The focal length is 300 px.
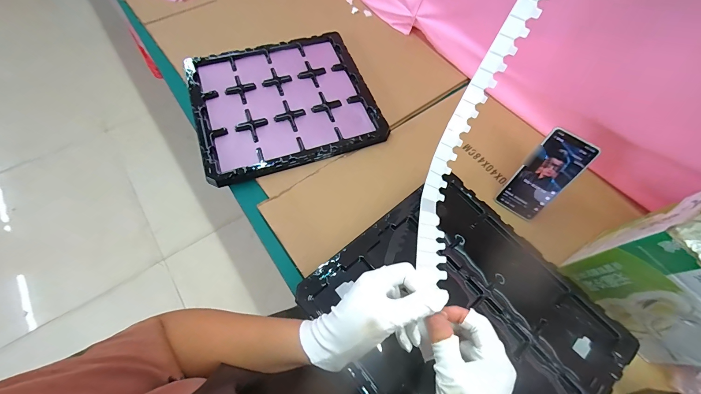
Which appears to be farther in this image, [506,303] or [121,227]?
[121,227]

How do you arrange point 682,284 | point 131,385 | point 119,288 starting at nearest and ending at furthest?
point 131,385 < point 682,284 < point 119,288

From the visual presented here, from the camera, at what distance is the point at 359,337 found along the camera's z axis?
0.899 feet

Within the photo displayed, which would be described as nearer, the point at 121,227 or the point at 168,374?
the point at 168,374

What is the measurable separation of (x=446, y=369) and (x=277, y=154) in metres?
0.47

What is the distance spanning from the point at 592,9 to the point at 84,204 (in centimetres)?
184.0

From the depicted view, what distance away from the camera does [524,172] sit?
0.54 m

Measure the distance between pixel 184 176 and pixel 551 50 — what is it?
146.0 centimetres

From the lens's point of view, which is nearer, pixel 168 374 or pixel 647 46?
pixel 168 374

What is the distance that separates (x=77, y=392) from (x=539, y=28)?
0.81 m

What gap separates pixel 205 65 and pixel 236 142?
232 mm

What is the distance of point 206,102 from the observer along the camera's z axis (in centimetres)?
64.2

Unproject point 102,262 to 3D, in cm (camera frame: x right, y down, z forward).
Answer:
(-119.2, 31.2, 142.5)

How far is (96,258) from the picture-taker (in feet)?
4.64

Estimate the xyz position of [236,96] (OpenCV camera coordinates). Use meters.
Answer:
(-0.253, -0.223, 0.656)

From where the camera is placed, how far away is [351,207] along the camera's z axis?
0.58m

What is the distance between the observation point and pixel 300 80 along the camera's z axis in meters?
0.69

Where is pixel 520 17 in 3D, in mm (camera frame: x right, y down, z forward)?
(193, -204, 337)

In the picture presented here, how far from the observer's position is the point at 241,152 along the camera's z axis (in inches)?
23.24

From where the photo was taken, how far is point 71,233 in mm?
1359

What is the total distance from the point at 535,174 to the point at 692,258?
0.23 metres

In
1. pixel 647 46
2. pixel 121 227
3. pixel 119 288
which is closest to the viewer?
pixel 647 46

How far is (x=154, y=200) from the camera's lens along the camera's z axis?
4.507ft
